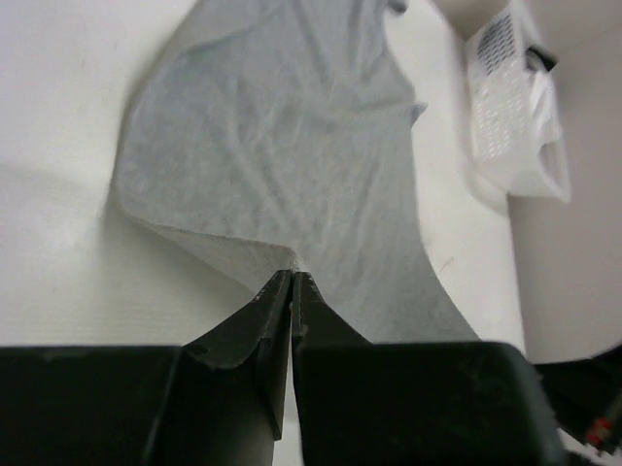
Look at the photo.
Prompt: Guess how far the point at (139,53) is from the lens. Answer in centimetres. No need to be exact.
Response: I'd say 26 centimetres.

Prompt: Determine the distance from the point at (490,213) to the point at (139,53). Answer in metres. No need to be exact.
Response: I get 0.64 metres.

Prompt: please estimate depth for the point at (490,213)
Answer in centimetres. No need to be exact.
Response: 70 centimetres from the camera.

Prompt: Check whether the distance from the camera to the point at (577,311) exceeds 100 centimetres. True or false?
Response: False

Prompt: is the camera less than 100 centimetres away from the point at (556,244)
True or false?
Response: True

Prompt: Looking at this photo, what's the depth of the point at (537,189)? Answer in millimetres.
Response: It's 700 millimetres away.

